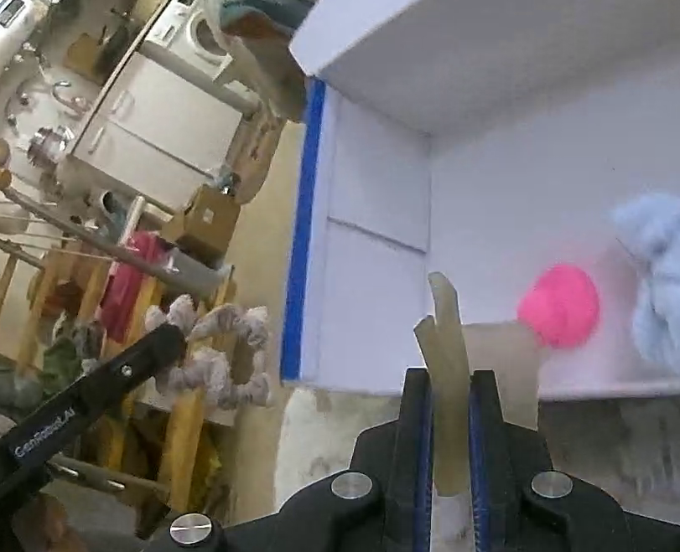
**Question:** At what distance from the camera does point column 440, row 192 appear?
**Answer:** I'd estimate 40.6 cm.

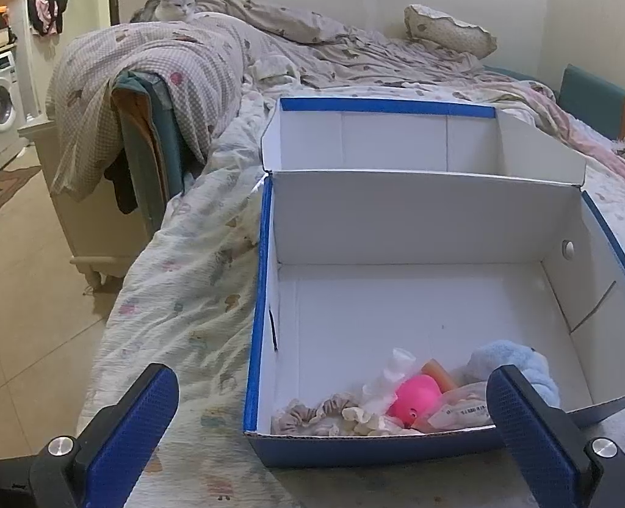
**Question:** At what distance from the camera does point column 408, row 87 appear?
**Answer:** I'd estimate 119.0 cm.

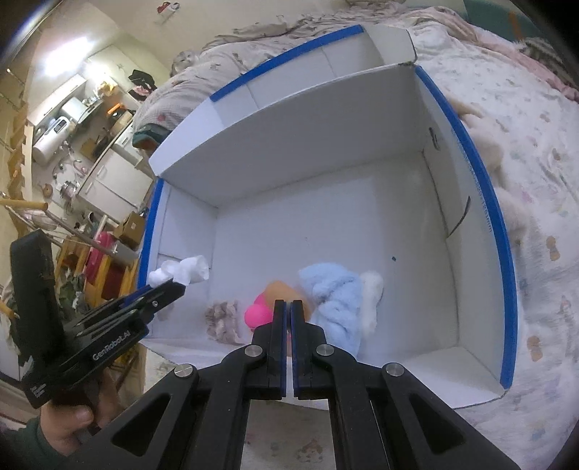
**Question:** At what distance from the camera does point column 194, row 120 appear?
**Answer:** I'd estimate 33.7 cm.

